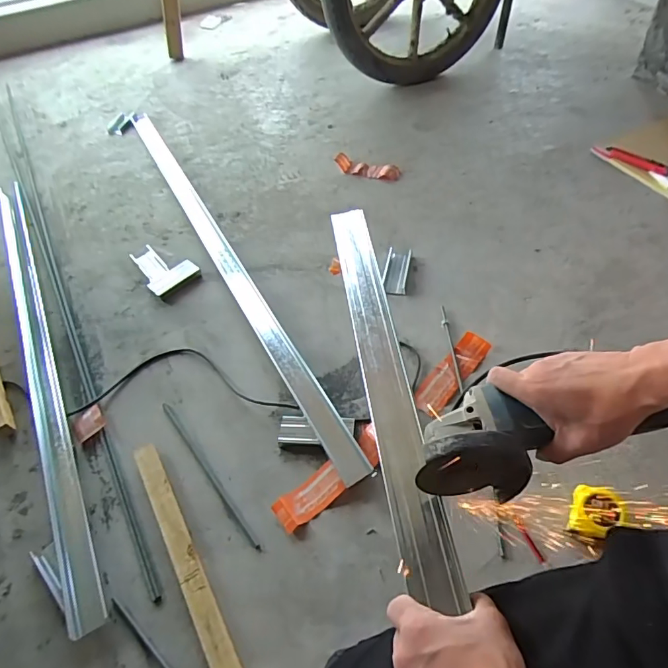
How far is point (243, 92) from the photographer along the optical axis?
1.524 meters

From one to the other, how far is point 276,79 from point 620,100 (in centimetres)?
105.5

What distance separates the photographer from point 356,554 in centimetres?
65.2

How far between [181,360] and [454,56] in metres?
1.308

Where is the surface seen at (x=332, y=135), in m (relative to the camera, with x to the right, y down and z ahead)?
(-0.005, -0.562, 1.327)

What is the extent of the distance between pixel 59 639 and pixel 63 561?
9.7 cm

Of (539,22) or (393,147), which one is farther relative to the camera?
(539,22)

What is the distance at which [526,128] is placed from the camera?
1287 mm

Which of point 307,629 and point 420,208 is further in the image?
point 420,208

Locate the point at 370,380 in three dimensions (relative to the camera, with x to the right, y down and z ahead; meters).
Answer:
(0.044, 0.056, 0.567)

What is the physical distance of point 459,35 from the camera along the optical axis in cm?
144.6

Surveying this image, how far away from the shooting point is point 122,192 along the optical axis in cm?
122.6

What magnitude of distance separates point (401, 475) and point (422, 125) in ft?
3.859

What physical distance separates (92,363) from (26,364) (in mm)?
137

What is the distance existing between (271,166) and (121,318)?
0.583 m

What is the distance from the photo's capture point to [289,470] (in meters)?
0.737

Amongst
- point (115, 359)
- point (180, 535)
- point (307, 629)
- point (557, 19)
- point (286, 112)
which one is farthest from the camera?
point (557, 19)

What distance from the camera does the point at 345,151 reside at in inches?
49.48

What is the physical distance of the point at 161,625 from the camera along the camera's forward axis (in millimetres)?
618

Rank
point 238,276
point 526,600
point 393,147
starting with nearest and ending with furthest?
point 526,600, point 238,276, point 393,147

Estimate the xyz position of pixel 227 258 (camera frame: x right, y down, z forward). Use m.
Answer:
(-0.235, -0.167, 1.034)

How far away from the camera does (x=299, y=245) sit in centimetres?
105.1

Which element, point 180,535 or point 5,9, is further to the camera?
point 5,9
